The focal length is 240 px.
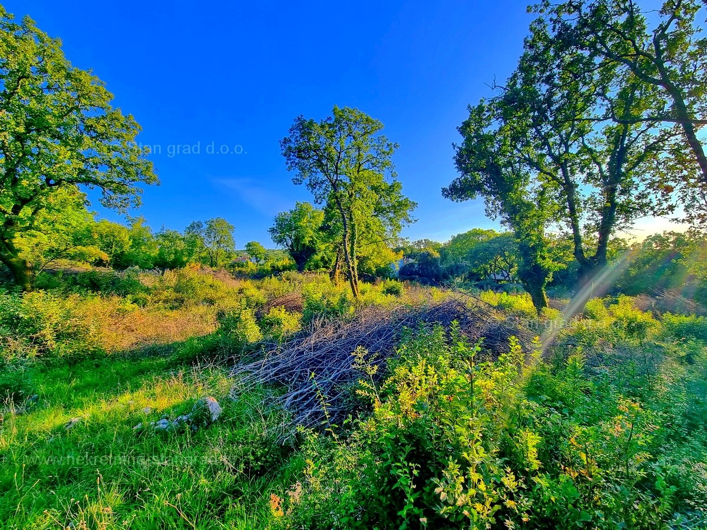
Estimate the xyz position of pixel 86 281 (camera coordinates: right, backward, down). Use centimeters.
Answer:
(-1143, -1041, 69)

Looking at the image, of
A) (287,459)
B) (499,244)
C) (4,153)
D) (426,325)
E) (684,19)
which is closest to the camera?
(287,459)

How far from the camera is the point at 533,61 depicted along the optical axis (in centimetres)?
855

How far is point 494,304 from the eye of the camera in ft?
24.5

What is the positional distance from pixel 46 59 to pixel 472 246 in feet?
103

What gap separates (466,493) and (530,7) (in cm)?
1259

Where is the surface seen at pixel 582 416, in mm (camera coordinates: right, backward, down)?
(1889, -2008, 1247)

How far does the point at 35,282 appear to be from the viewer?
29.6 ft

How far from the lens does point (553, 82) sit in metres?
8.30

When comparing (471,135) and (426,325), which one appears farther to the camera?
(471,135)

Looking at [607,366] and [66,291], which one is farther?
[66,291]

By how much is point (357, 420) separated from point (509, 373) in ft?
4.43

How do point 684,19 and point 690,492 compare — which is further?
point 684,19

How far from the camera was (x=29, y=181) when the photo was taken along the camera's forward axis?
26.0 feet

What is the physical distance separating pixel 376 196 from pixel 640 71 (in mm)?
10285

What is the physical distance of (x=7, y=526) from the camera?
81.0 inches

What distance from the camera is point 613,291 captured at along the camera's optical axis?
16734 mm

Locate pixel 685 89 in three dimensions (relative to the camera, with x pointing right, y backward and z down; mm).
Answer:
(8511, -6238, -4509)

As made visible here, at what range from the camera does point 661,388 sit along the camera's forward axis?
277 cm

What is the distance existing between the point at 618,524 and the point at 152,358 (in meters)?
8.10

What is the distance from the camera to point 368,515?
4.49 feet

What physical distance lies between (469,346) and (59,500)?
15.3 feet

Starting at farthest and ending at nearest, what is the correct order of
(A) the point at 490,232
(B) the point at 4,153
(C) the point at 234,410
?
1. (A) the point at 490,232
2. (B) the point at 4,153
3. (C) the point at 234,410
